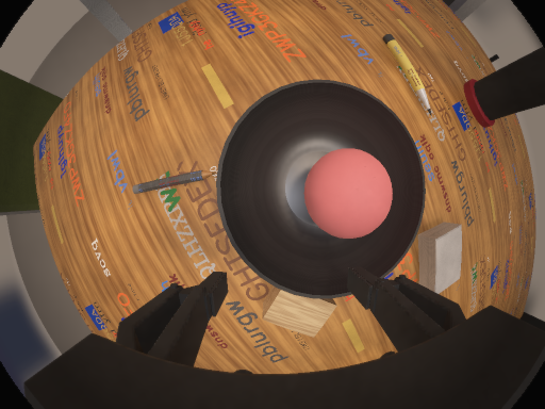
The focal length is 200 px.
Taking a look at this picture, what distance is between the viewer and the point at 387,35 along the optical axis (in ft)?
0.515

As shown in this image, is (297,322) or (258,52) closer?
(297,322)

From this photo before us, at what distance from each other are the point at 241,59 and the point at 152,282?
0.264m

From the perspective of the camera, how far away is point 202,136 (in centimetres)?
17.3

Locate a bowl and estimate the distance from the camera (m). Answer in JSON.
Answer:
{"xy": [279, 173], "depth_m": 0.170}

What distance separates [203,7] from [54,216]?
0.393 meters

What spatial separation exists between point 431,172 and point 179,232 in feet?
0.950

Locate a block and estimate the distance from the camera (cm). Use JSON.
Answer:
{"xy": [297, 311], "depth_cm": 14.7}

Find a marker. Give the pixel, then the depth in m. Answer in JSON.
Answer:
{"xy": [408, 69], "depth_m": 0.161}

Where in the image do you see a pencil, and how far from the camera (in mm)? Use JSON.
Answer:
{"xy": [171, 181], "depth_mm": 165}

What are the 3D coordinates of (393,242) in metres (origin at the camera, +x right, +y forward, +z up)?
(0.105, 0.145, -0.033)

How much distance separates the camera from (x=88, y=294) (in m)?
0.175

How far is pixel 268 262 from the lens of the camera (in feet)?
0.472

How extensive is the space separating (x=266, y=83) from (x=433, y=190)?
0.226m

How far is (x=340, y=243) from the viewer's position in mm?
168

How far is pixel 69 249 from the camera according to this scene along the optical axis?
0.567 feet

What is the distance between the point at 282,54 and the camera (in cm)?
17.1

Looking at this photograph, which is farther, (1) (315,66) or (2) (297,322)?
(1) (315,66)

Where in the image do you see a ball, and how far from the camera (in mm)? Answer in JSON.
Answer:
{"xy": [348, 193], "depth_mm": 107}

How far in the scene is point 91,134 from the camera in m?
0.169

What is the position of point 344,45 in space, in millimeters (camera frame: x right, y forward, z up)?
(88, 171, 195)
